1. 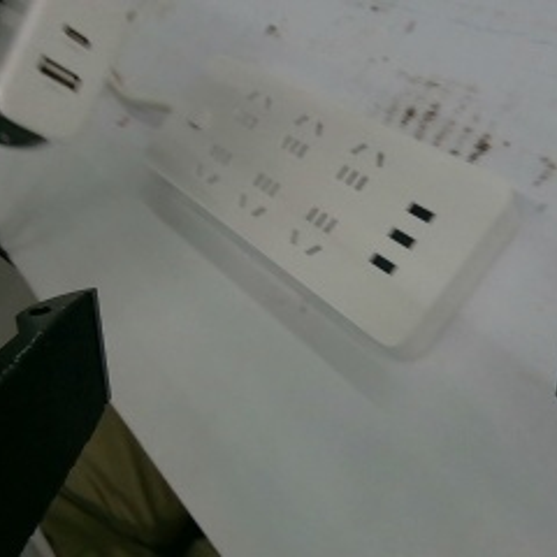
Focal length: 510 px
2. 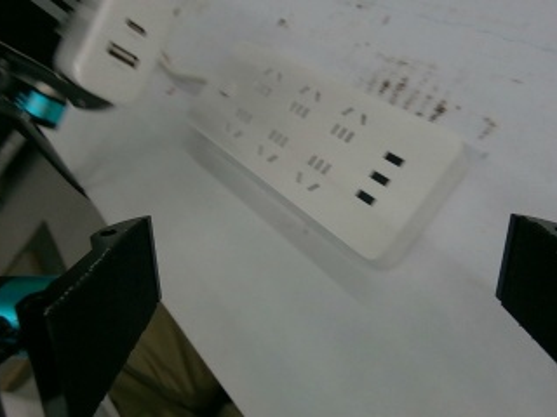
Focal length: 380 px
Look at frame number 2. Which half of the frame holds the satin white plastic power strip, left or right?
Right
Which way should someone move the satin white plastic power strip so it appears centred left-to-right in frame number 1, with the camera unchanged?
Left
